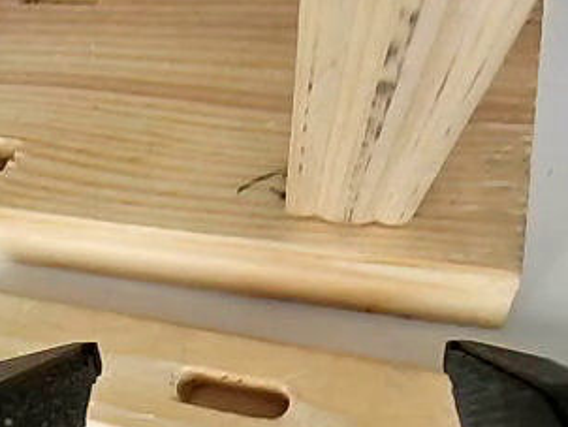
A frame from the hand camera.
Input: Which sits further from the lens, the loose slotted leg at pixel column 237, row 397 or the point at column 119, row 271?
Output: point at column 119, row 271
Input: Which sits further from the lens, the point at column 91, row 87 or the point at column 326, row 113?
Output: point at column 91, row 87
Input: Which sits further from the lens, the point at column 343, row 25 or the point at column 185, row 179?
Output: point at column 185, row 179
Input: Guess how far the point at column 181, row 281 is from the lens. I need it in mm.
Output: 187
